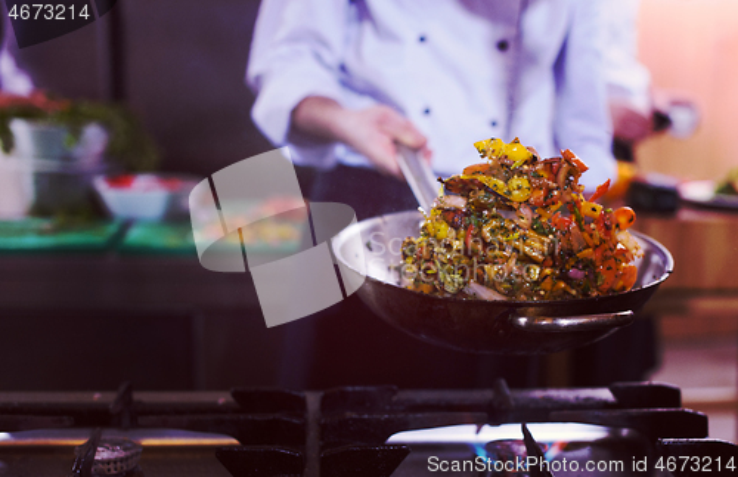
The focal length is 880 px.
- For my depth test, please say which of the white bowl at column 146, row 195 and the stir-fried vegetables is the farther object.
- The white bowl
- I need to know which is larger in reality, the white bowl at column 146, row 195 or the stir-fried vegetables.
- The stir-fried vegetables
- how wide the onion slice at column 484, row 291 is?
- 1.2 cm
- How far off is the wok from whoever took this picture?
- 81.9 cm
